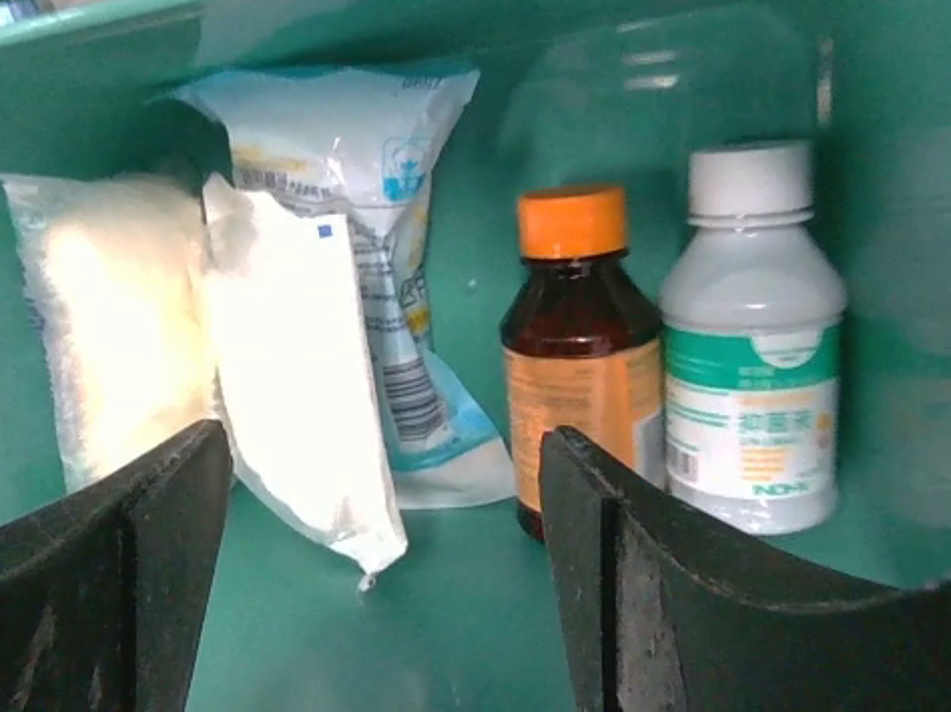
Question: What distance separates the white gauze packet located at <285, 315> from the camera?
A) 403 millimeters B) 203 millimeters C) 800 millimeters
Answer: B) 203 millimeters

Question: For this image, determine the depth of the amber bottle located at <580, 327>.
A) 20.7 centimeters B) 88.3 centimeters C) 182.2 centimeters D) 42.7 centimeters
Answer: A) 20.7 centimeters

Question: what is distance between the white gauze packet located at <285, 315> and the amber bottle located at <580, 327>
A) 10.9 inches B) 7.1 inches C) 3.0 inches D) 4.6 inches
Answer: C) 3.0 inches

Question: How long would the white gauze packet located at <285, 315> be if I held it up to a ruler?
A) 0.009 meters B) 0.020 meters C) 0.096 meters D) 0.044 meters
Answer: C) 0.096 meters

